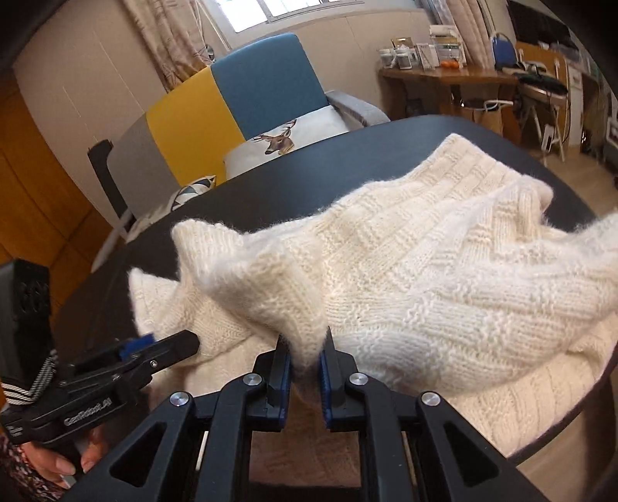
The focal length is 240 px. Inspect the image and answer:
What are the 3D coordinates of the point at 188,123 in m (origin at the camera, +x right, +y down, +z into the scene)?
(-0.495, -0.614, 0.789)

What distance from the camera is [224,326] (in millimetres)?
159

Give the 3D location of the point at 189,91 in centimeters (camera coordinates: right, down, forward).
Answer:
(-48.1, -73.9, 70.2)

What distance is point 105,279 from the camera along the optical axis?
19.71 inches

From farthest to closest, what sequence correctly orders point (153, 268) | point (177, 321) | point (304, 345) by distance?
point (153, 268), point (177, 321), point (304, 345)

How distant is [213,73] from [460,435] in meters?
1.127

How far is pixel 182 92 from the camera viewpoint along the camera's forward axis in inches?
27.54

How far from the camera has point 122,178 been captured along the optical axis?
0.902m

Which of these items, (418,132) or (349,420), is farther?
(418,132)

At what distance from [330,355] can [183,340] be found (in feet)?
0.415

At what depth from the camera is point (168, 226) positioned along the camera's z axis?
48.2cm

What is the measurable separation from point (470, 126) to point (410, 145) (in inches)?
6.07

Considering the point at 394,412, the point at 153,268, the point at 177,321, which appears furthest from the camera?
the point at 153,268

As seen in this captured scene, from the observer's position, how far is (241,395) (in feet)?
0.221

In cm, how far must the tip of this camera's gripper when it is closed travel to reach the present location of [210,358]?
8.7

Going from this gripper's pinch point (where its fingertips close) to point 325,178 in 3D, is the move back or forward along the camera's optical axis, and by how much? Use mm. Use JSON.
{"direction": "forward", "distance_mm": 207}

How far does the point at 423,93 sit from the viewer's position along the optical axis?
2.823 ft

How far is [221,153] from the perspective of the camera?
2.922 feet

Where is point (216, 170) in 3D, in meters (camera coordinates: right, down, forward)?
(-0.387, -0.426, 0.936)

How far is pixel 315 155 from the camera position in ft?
1.321

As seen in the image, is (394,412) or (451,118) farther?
(451,118)

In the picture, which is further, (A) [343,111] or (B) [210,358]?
(A) [343,111]

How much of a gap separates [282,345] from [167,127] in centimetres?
111.7

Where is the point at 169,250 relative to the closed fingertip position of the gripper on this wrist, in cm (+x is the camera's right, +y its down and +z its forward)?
(-25.7, -6.8, 26.9)

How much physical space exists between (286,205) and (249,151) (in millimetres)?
556

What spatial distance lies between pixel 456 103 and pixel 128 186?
5.155ft

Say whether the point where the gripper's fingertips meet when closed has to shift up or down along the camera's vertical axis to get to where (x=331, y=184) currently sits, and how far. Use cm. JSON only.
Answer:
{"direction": "up", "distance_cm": 15.3}
